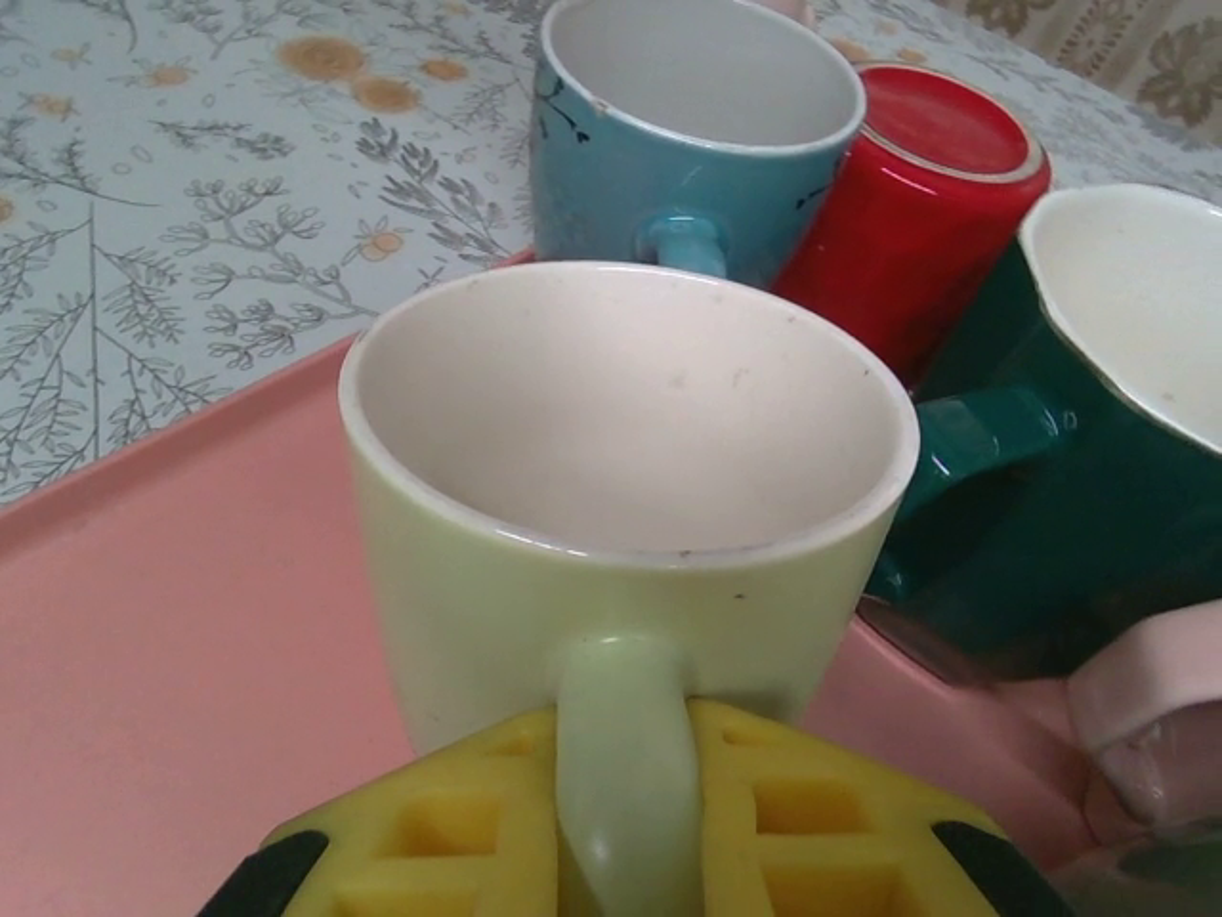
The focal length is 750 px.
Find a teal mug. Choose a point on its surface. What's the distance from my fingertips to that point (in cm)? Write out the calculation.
Where the fingertips would meet: at (626, 742), depth ≈ 9.3 cm
Teal mug: at (655, 104), depth ≈ 21.3 cm
Ahead = object depth - fingertip depth = 21.3 - 9.3 = 12.0 cm
Right of the fingertips ≈ 1.0 cm
Down from the fingertips ≈ -13.7 cm
Straight-line distance = √(ahead² + right² + down²) = √(12.0² + 1.0² + (-13.7)²) = 18.2 cm
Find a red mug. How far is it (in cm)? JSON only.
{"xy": [944, 172], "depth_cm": 21.2}
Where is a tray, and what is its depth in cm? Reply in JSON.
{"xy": [197, 686], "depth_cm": 16.9}
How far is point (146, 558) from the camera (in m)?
0.18
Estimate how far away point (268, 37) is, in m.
0.35
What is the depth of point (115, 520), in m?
0.19
